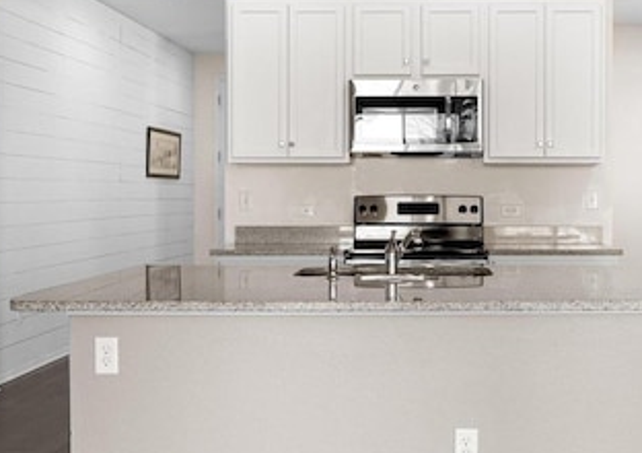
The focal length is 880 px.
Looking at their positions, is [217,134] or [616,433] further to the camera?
[217,134]

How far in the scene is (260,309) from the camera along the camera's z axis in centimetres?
261

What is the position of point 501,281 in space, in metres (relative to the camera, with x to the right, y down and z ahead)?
(0.63, 0.19, 3.03)

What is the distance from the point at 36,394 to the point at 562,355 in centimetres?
371

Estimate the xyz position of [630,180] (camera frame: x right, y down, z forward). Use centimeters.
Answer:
(274, -41, 760)

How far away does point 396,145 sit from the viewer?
16.7ft

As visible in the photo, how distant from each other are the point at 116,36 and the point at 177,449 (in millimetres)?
5019

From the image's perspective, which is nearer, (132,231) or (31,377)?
(31,377)

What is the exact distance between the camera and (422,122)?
16.6ft

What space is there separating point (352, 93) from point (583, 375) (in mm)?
2741

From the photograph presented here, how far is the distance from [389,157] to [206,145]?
4.21 metres

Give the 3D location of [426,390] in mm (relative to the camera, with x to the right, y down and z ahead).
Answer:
(338, 518, 2784)

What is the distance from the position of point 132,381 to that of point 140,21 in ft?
17.2

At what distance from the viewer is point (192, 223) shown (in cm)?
910

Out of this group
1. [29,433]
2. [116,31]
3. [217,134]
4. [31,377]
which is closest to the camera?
[29,433]

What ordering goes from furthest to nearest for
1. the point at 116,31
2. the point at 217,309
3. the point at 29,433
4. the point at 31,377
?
1. the point at 116,31
2. the point at 31,377
3. the point at 29,433
4. the point at 217,309

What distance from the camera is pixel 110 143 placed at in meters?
7.15

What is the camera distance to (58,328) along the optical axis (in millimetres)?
6631

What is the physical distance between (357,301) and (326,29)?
293cm

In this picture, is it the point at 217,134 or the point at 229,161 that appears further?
the point at 217,134

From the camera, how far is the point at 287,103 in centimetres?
523

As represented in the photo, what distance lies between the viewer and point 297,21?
5.20 meters

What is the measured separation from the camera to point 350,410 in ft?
9.19
